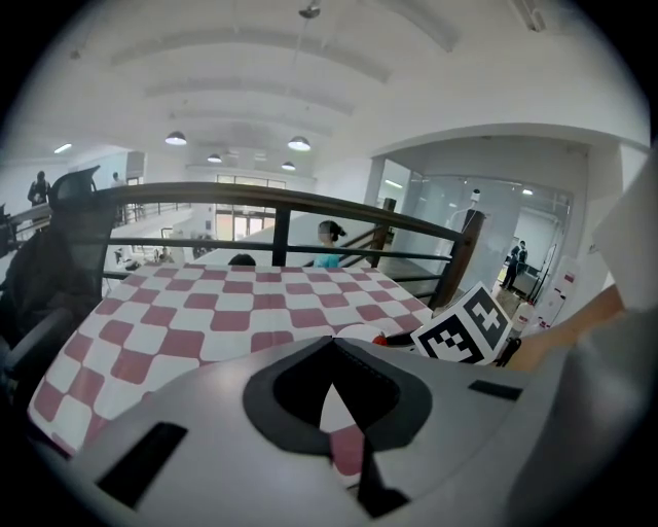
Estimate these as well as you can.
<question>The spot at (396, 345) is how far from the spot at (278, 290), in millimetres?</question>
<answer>Approximately 333 millimetres.</answer>
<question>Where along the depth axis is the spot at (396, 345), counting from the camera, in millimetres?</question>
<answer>Depth: 250 millimetres.</answer>
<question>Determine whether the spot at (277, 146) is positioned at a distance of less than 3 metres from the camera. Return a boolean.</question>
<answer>False</answer>
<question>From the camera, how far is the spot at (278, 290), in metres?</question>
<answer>The spot at (278, 290) sits about 0.432 metres away.</answer>
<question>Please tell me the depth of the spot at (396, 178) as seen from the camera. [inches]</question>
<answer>About 143.0 inches from the camera.</answer>
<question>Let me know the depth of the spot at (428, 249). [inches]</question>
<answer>The camera is 133.3 inches from the spot at (428, 249).</answer>
